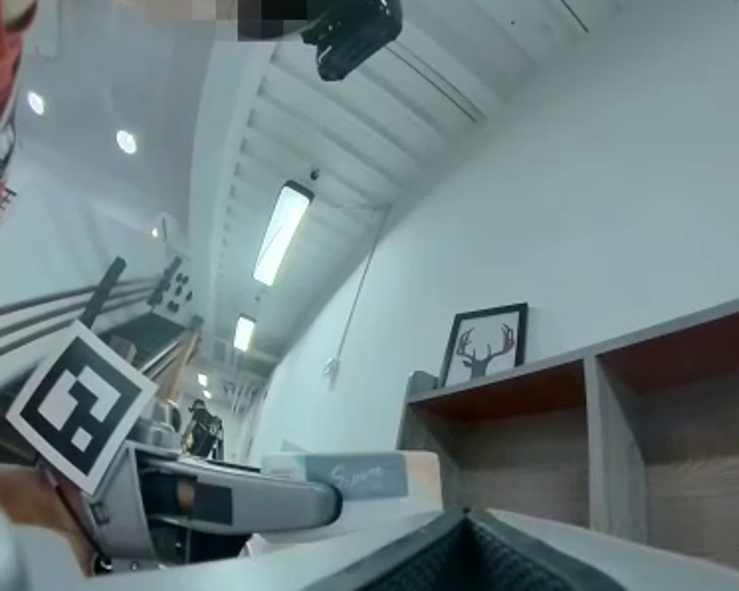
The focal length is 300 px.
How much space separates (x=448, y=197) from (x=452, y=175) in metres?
0.181

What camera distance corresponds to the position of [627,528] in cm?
13.6

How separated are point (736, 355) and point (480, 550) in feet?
0.967

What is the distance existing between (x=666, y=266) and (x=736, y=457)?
0.880 ft

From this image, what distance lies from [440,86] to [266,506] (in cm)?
186.7

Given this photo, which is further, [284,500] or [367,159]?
[367,159]

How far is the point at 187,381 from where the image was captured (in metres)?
5.261

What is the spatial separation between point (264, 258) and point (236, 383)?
11.607 ft

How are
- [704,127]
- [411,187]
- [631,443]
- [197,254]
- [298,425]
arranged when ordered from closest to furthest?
1. [631,443]
2. [704,127]
3. [298,425]
4. [411,187]
5. [197,254]

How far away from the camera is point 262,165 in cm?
229.4

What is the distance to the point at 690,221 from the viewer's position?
0.274 meters

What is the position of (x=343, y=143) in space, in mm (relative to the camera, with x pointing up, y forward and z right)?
(977, 1975, -198)

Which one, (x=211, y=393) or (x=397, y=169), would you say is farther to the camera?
(x=211, y=393)

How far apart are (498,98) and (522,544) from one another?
64.36 inches

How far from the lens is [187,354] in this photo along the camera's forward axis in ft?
12.864

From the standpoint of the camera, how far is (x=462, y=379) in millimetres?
463

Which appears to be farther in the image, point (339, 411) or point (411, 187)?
point (411, 187)

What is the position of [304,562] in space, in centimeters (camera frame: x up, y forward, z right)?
(-6.7, 6.2, -2.2)

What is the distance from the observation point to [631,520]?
14.3 centimetres

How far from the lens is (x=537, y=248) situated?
0.558 meters

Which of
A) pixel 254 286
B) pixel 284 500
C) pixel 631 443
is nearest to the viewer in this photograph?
pixel 284 500

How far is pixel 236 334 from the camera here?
4.089 m

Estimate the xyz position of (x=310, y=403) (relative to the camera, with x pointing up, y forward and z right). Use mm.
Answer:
(-590, 1662, -355)
